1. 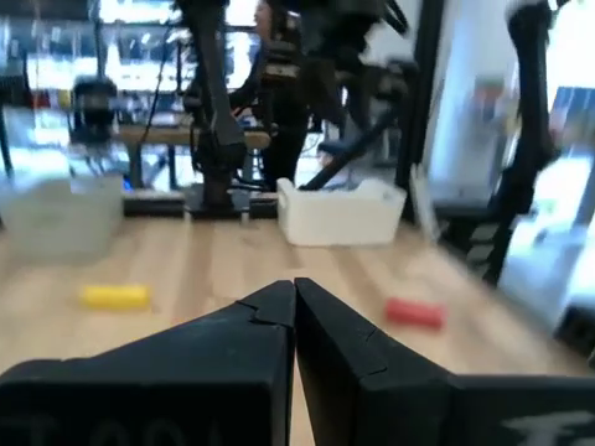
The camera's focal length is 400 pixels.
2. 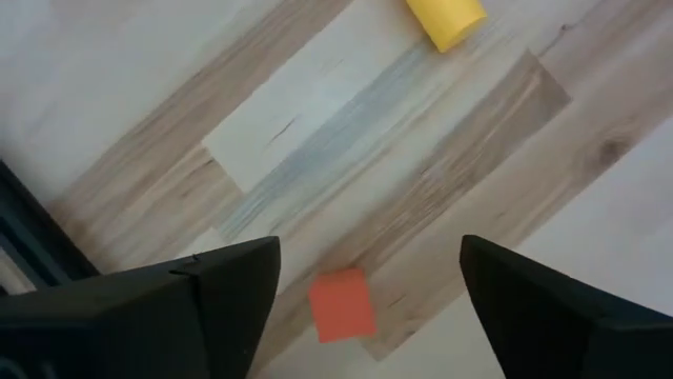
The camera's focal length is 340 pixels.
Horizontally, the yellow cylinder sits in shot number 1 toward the left.
